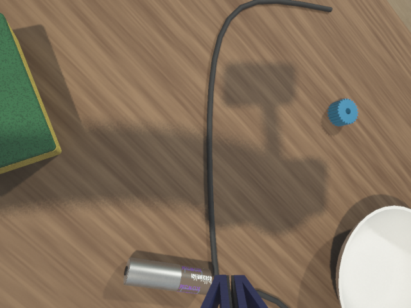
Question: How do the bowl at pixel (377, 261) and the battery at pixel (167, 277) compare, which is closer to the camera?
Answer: The battery.

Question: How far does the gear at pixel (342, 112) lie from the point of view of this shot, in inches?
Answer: About 12.8 inches.

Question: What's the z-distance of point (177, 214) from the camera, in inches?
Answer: About 10.8 inches.

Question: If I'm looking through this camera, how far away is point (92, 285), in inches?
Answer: About 9.8 inches.

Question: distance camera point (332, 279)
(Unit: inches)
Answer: About 12.7 inches.

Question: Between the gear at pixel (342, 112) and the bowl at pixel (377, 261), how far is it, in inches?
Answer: About 6.6 inches.

